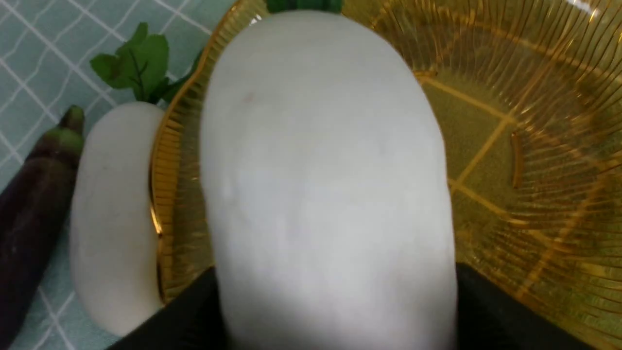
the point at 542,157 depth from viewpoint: 0.196 metres
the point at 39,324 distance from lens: 0.270 metres
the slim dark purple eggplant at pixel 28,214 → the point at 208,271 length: 0.208 metres
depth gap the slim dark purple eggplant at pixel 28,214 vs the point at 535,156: 0.063 metres
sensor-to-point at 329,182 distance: 0.079 metres
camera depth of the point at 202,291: 0.099 metres
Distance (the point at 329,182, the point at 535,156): 0.151 metres
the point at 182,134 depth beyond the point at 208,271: 0.122 metres
